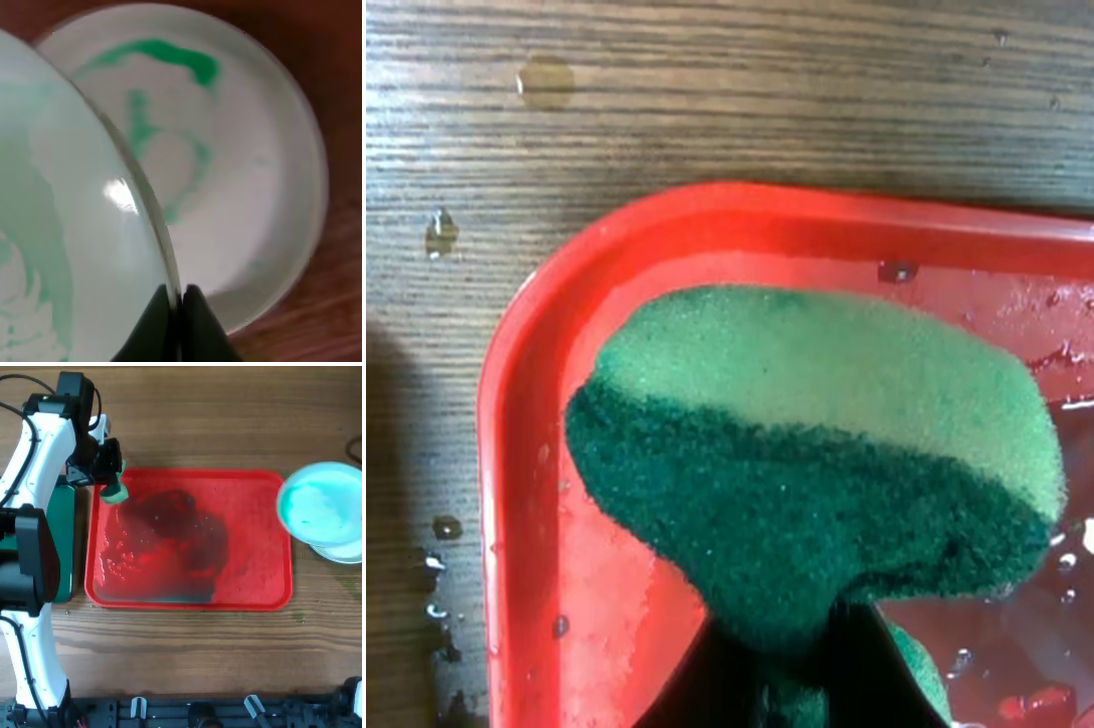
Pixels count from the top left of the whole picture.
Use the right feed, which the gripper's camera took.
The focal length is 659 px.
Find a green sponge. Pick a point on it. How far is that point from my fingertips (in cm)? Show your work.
Where the fingertips would meet: pixel (793, 598), depth ~ 9.5 cm
Green sponge: pixel (818, 456), depth ~ 6.8 cm
Forward = object depth - fingertip depth = 6.8 - 9.5 = -2.7 cm
Right of the fingertips ~ 0.3 cm
Down from the fingertips ~ -2.4 cm
Distance = sqrt(forward**2 + right**2 + down**2) = sqrt((-2.7)**2 + 0.3**2 + (-2.4)**2) = 3.6 cm
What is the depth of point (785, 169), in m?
0.135
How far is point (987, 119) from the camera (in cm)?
14.1
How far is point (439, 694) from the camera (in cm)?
16.1
